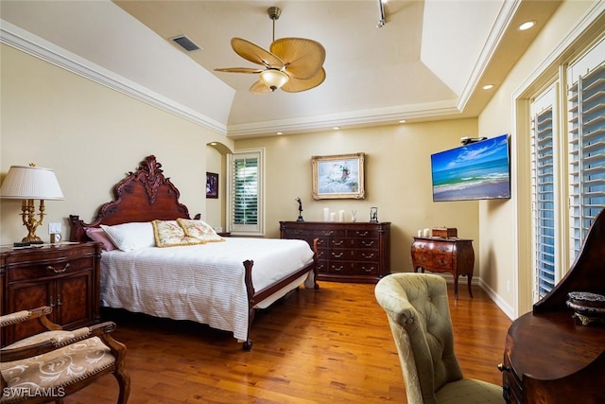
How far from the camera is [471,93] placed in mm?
3809

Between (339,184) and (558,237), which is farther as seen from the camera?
(339,184)

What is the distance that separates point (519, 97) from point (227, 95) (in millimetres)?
4246

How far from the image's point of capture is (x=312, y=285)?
176 inches

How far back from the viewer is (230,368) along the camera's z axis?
89.7 inches

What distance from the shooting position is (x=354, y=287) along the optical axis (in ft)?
15.2

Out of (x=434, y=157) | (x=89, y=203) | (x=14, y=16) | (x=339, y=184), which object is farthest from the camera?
(x=339, y=184)

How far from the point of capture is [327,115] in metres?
5.25

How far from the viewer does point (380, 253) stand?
15.8ft

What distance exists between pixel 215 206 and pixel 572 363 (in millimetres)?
6042

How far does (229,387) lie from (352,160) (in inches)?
166

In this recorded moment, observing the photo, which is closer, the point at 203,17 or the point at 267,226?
the point at 203,17

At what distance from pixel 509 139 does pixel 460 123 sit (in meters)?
1.85

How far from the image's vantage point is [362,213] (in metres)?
5.39

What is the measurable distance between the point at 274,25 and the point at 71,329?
3.79 metres

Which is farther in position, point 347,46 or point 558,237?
point 347,46

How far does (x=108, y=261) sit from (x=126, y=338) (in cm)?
83

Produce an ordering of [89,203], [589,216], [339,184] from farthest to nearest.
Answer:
[339,184], [89,203], [589,216]

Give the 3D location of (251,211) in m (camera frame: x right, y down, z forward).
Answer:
(-1.07, 0.20, 6.17)

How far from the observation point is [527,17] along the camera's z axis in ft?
7.48

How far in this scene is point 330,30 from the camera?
3.52m

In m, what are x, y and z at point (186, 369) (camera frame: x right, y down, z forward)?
(-0.90, 1.30, 2.26)

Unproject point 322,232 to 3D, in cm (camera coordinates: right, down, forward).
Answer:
(36, 53, 512)
